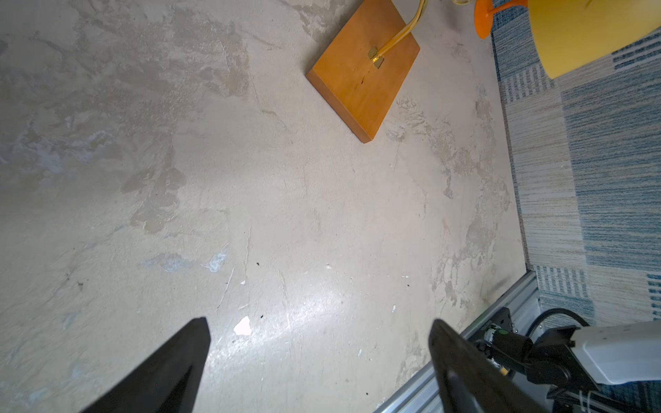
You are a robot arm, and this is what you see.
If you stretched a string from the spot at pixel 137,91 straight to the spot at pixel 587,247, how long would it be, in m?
0.914 metres.
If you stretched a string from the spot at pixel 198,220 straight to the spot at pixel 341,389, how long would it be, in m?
0.262 metres.
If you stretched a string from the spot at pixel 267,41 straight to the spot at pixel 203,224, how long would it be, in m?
0.212 metres.
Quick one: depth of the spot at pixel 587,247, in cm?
56.2 centimetres.
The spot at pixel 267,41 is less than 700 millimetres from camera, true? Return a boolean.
True
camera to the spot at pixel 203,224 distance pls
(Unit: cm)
22.8 centimetres.
